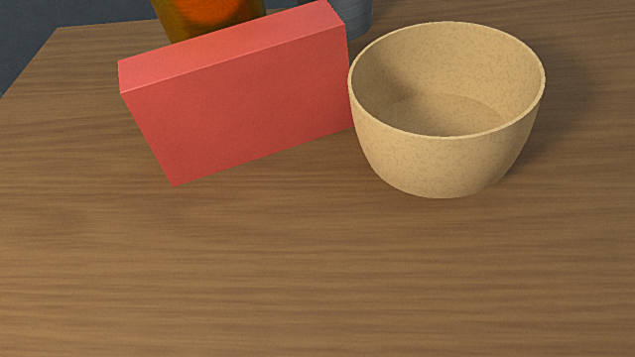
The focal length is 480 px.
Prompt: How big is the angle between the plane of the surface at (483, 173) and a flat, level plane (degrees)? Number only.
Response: 82

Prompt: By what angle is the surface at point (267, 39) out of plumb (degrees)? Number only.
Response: 90

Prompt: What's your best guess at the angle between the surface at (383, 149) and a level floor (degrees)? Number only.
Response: 87

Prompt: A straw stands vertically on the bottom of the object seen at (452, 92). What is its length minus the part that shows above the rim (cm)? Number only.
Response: 7

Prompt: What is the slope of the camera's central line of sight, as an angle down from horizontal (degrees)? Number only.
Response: 48

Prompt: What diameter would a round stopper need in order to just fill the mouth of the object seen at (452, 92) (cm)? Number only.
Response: 14

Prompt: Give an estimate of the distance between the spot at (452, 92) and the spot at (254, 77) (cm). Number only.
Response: 19

